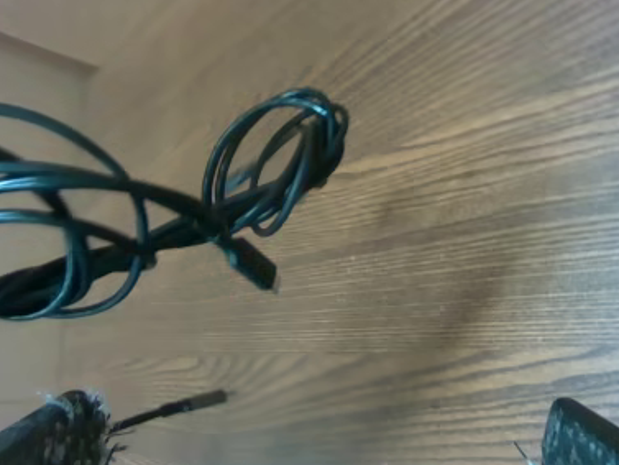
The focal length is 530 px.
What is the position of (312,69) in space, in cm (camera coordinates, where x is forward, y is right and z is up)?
(52.8, 0.4, 16.1)

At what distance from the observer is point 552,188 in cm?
32.9

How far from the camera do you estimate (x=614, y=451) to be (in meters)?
0.072

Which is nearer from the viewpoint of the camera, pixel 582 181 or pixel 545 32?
pixel 582 181

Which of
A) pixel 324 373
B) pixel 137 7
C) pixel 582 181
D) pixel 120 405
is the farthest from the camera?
pixel 137 7

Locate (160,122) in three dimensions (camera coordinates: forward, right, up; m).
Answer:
(0.776, -0.215, 0.159)

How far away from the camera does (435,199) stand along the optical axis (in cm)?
39.6

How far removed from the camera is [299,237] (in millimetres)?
507

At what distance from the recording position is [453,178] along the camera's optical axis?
38.5 centimetres

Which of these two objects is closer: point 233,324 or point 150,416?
point 233,324

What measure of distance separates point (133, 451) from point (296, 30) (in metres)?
0.554

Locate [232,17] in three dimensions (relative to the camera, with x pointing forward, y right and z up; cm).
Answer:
(66.3, -9.5, 26.8)

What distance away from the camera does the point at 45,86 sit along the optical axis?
3.282 ft

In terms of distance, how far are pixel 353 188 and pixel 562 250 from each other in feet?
0.621

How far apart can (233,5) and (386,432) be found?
0.529 metres

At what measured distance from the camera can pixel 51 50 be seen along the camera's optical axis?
0.963m

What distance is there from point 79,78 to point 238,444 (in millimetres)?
810

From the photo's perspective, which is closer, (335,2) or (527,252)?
(527,252)

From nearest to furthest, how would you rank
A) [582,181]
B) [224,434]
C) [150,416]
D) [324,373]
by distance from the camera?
[582,181], [324,373], [224,434], [150,416]

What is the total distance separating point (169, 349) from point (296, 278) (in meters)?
0.248

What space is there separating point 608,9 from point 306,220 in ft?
0.956

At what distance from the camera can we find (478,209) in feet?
1.203

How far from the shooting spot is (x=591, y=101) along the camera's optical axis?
0.318m
